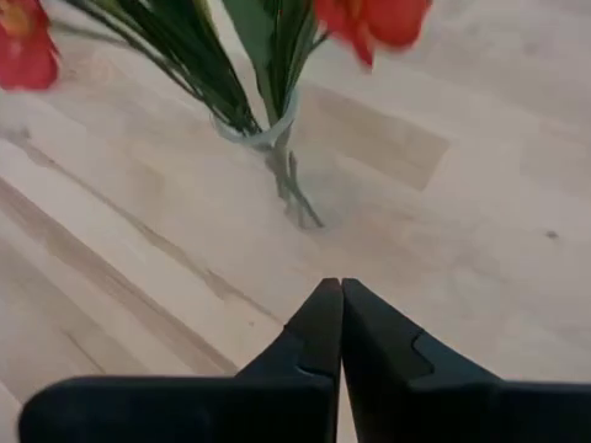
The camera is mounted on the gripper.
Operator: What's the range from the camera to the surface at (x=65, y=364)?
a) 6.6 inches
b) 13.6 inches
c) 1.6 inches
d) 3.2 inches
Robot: b) 13.6 inches
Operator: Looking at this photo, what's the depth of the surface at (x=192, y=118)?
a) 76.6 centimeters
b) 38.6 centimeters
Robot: b) 38.6 centimeters
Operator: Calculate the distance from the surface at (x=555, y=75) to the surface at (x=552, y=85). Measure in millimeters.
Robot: 9 millimeters
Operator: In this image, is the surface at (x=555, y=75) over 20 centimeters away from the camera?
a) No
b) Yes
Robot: b) Yes
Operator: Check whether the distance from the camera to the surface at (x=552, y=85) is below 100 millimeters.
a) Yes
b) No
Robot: b) No
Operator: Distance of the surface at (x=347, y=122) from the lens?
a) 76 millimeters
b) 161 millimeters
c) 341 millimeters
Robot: c) 341 millimeters
